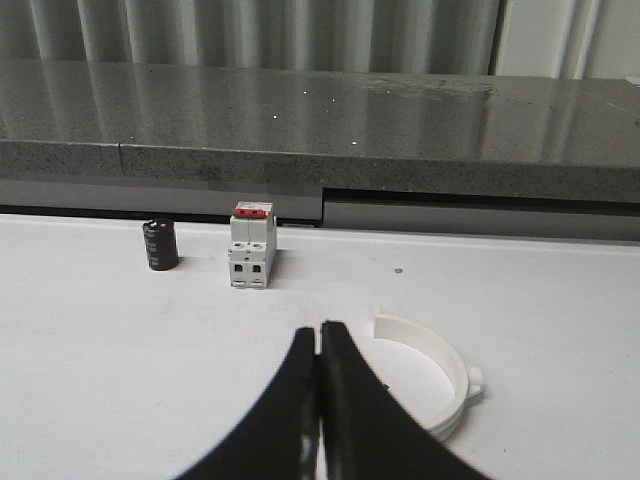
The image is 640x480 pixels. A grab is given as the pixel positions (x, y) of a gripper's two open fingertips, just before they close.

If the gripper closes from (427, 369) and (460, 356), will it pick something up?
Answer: Yes

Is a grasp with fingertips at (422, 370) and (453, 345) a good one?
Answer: Yes

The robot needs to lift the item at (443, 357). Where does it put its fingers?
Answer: [[435, 385], [471, 372]]

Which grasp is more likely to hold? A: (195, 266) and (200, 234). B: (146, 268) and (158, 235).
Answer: B

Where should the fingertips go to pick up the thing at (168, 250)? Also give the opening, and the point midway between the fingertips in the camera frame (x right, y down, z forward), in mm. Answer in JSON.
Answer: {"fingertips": [[126, 250], [196, 250]], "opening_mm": 71, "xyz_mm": [-160, 23, 508]}

